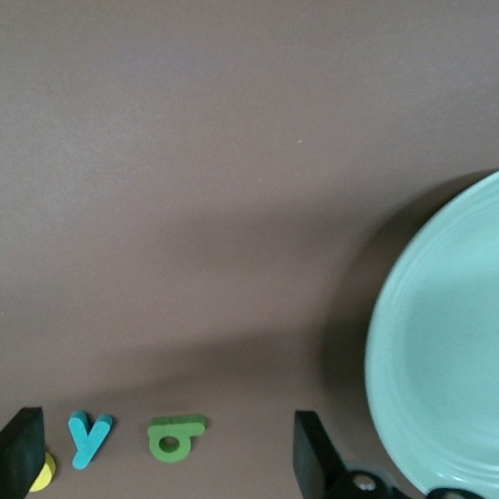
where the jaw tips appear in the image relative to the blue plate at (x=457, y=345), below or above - below
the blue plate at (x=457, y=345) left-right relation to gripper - right
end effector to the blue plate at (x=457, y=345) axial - 6.5 cm
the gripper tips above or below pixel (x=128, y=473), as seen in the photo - above
